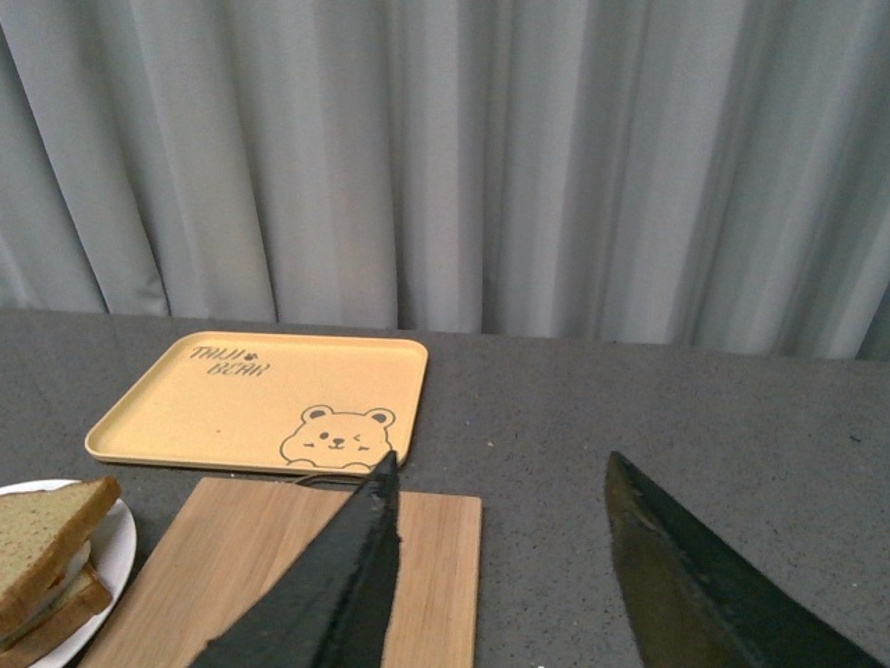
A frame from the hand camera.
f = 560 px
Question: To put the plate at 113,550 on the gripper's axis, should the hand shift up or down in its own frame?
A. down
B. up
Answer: A.

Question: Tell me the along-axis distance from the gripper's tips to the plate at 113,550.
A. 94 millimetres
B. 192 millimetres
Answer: B.

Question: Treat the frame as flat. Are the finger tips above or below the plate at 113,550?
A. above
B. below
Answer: A.

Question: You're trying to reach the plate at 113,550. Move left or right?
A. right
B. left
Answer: B.

